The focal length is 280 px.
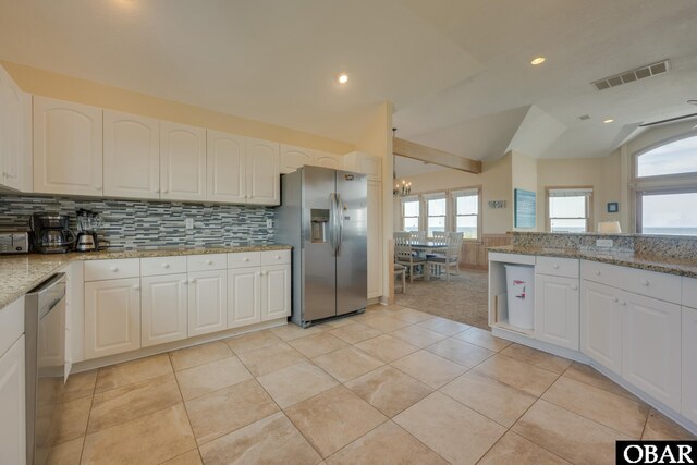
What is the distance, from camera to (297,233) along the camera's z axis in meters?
3.16

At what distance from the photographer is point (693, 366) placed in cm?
149

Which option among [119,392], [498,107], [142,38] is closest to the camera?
[119,392]

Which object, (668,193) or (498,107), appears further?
(668,193)

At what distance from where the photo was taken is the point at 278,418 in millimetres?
1681

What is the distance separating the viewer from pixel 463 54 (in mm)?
3301

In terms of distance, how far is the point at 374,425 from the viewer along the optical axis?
5.31ft

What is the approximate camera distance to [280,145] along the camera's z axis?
3.42m

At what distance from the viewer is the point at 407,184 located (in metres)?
6.32

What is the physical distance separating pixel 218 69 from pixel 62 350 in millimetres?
2690

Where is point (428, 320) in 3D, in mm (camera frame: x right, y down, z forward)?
(972, 1071, 3393)

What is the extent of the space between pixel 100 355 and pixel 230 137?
2288 mm

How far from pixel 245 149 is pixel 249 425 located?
2.64 meters

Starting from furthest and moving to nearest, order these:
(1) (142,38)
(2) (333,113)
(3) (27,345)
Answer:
(2) (333,113), (1) (142,38), (3) (27,345)

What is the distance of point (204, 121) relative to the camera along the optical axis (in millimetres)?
3203

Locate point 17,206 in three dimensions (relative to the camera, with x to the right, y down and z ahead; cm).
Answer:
(-279, -22, 236)

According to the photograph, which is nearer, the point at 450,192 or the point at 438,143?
the point at 438,143

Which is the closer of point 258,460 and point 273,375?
point 258,460

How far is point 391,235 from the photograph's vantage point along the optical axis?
412 cm

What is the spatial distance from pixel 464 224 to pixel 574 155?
310cm

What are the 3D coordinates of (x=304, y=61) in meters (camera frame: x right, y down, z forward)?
(-0.47, -1.84, 3.01)

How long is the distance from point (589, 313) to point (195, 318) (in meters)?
3.37

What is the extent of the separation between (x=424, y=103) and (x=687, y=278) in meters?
3.80
